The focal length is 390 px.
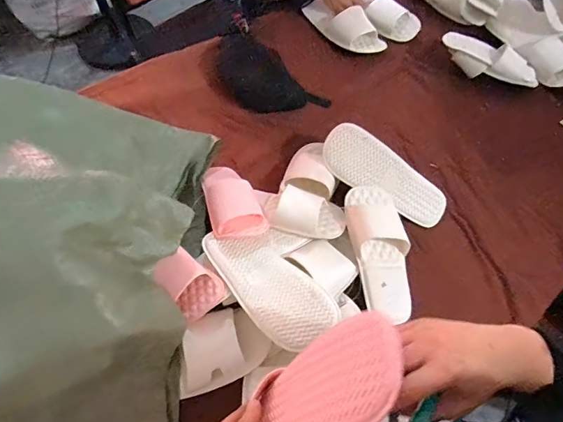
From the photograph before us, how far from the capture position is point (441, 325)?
353mm

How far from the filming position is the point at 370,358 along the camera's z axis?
1.050 ft

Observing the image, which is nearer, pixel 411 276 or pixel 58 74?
pixel 411 276

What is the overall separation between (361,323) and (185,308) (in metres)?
0.36

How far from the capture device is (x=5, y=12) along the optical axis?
6.934 feet

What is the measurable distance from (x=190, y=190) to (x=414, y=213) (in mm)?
436

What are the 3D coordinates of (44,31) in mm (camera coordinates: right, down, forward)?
(-1168, -881, 1992)

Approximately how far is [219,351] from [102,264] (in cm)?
21.6

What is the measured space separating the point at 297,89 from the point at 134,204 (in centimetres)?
50.8

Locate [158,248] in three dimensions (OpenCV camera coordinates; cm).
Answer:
(-18.7, 5.8, 59.9)

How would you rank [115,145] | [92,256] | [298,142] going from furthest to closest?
[298,142]
[115,145]
[92,256]

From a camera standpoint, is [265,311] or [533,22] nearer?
[265,311]

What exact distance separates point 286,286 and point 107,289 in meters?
0.26

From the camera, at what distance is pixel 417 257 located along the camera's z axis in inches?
28.72

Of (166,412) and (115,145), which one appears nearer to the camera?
(166,412)

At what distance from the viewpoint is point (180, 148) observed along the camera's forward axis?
768 mm

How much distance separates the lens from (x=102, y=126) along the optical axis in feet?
2.28

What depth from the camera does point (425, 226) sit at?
0.75m

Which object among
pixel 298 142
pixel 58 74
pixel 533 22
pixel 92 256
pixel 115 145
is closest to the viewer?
pixel 92 256

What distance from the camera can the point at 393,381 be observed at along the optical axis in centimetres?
29.9

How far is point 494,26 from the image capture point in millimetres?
1041

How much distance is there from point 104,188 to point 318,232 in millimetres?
348

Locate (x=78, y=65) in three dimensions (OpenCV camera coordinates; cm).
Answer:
(-108.1, -77.5, 214.5)
